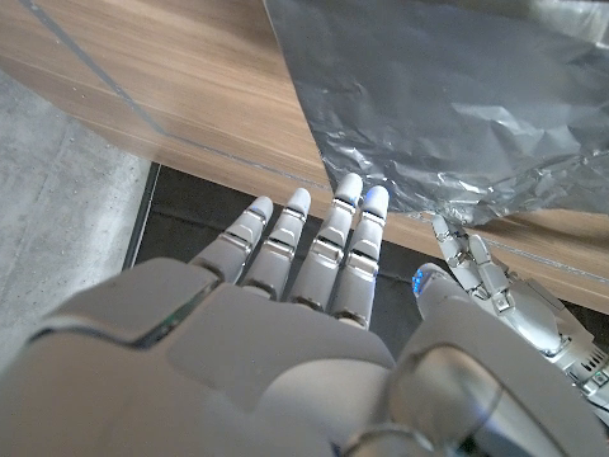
The distance between the camera and the spot at pixel (213, 100) comes out to 30 cm.
In this photo, of the spot at pixel (283, 19) and the spot at pixel (419, 258), the one closer to the camera is the spot at pixel (283, 19).
In this image, the depth of the spot at pixel (187, 130) is roughly 42 cm.
